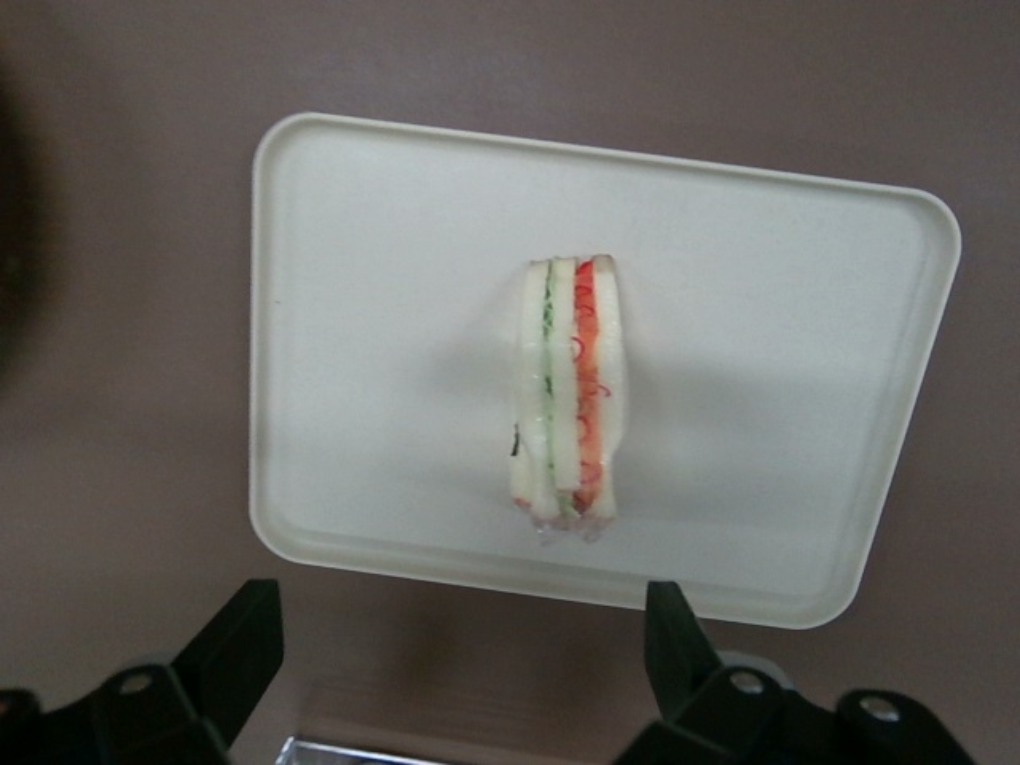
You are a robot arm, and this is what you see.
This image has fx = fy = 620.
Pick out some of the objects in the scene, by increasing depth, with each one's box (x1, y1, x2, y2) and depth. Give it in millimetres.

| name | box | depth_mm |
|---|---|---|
| wrapped sandwich | [512, 255, 626, 539] | 306 |
| white plastic tray | [250, 115, 961, 628] | 347 |

